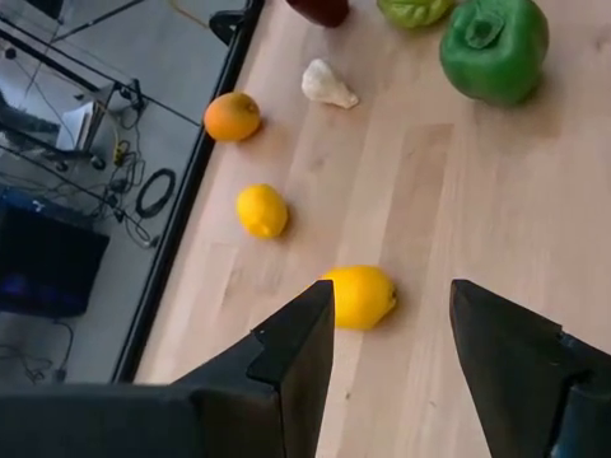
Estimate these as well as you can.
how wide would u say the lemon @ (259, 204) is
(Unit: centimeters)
5.1 centimeters, roughly.
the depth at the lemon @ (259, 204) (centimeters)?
Roughly 42.1 centimeters from the viewpoint.
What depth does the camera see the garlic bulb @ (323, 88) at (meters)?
I'd say 0.449 meters.
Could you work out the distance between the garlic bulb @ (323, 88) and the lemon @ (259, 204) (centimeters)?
It's about 14.6 centimeters.
